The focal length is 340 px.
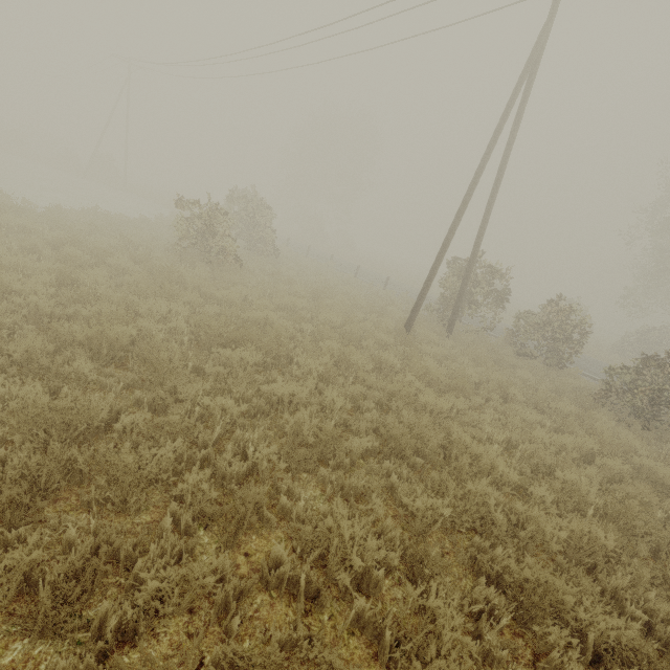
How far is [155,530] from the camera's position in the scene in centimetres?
321

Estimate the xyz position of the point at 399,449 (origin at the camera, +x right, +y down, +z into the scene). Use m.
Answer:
(0.99, 1.77, 5.16)

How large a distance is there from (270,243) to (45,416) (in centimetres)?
1550

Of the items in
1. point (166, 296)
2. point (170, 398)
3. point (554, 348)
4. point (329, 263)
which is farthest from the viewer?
point (329, 263)

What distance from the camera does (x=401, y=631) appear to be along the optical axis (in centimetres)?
275

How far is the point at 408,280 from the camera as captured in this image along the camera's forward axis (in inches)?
1273

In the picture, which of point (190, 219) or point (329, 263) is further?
point (329, 263)

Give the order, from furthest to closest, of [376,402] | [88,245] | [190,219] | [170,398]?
[190,219] → [88,245] → [376,402] → [170,398]

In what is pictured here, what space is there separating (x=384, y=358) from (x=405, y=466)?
3.77m

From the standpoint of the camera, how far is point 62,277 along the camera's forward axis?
23.6 feet

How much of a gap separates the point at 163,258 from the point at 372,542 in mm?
11637

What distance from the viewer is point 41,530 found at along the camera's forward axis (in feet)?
9.55

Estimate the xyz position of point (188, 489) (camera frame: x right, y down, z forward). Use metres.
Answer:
(-1.49, 1.57, 3.41)

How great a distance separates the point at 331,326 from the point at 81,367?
6511 mm

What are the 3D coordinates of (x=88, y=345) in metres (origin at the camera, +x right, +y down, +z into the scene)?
(-4.03, 0.18, 5.48)

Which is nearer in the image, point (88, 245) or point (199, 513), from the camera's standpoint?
point (199, 513)

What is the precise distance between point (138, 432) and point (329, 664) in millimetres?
3280

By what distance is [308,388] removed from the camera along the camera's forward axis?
5.60 meters

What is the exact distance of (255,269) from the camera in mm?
14719

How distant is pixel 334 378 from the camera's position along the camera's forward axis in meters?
6.67

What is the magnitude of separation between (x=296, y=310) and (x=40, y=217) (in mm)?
9361

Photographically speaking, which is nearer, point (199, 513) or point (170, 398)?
point (199, 513)
